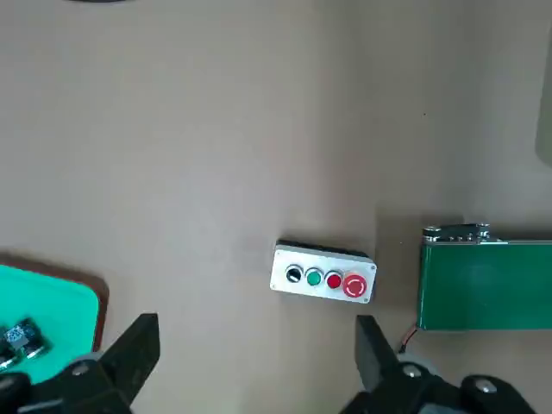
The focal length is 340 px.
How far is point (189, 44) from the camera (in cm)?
55.8
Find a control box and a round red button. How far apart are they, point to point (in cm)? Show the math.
Control box: pixel (305, 269), depth ~ 55.3 cm
Round red button: pixel (355, 284), depth ~ 53.6 cm
Gap in the image plane ~ 8.2 cm
Depth gap = 55.3 - 53.6 = 1.7 cm
Total distance = sqrt(gap in the image plane**2 + depth gap**2) = sqrt(8.2**2 + 1.7**2) = 8.4 cm
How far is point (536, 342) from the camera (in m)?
0.64
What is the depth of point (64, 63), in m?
0.57
